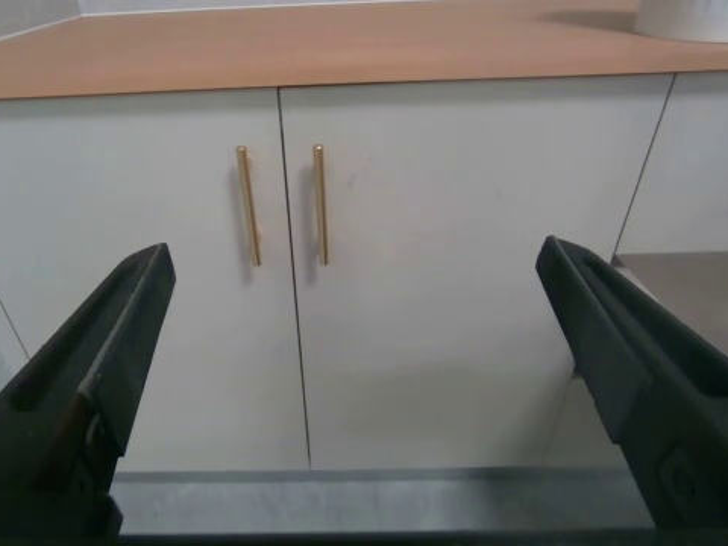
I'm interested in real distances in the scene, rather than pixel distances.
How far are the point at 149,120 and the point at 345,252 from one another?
0.27m

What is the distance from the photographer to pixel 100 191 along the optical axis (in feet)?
1.77

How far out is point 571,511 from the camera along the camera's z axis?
91.4cm

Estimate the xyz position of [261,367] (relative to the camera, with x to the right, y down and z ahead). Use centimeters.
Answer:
(-15.1, 14.1, 71.4)

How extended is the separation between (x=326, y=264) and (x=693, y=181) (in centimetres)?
44.2

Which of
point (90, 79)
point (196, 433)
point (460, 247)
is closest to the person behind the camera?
point (90, 79)

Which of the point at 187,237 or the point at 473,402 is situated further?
the point at 473,402

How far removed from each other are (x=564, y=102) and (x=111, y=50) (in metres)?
0.53

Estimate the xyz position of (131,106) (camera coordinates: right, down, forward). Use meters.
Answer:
(-0.241, -0.173, 0.491)

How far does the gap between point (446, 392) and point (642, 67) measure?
0.50 m

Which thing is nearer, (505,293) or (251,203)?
(251,203)

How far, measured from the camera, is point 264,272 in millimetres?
620

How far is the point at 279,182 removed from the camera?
55.4 centimetres

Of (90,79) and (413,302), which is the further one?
(413,302)

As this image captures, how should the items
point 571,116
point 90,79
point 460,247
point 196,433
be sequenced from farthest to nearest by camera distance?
point 196,433 → point 460,247 → point 571,116 → point 90,79

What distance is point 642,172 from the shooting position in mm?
586

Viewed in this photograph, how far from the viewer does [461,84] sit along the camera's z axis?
0.51 m

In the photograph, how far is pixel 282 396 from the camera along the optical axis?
754 millimetres

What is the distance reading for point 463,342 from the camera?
715 mm

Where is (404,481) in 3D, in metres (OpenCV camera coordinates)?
(0.078, 0.402, 0.942)

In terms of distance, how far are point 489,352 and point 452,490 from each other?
358 millimetres

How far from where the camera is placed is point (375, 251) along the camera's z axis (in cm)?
61.5

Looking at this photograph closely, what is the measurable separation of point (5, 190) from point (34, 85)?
0.14 metres
